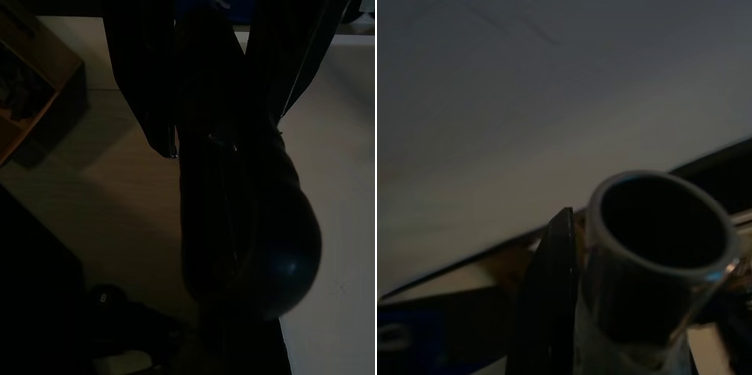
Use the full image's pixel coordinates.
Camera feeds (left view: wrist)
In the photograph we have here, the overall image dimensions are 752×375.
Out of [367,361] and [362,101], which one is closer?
[367,361]

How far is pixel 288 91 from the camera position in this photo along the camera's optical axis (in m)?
0.07

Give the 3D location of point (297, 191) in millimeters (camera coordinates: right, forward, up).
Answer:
(21, 61, -1)

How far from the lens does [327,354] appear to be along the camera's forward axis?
6.69 inches

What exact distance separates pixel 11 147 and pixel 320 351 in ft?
2.29

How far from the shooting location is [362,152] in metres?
0.33

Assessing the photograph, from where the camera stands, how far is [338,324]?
0.18 m

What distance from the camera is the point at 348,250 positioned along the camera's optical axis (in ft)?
0.74

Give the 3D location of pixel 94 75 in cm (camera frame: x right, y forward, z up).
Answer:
(-21.5, 69.8, 25.8)

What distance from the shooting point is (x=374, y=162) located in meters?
0.31

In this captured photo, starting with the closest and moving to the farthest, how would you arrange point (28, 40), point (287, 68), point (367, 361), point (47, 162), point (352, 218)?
point (287, 68) < point (367, 361) < point (352, 218) < point (28, 40) < point (47, 162)

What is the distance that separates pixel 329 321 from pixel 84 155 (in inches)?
29.11

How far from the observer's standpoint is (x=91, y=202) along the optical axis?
0.89 m

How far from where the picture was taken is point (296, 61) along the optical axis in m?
0.07

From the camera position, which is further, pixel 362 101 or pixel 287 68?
pixel 362 101

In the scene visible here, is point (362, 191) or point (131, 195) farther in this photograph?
point (131, 195)

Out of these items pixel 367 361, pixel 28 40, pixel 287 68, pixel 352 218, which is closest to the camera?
pixel 287 68

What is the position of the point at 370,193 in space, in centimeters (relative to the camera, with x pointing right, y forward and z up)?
(16.2, 27.7, -0.5)

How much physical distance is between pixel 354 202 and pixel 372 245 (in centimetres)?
4.6

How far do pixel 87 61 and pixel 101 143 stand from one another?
0.667 feet

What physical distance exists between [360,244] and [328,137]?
151mm

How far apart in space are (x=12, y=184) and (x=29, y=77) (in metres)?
0.36

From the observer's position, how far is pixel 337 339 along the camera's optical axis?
0.18m
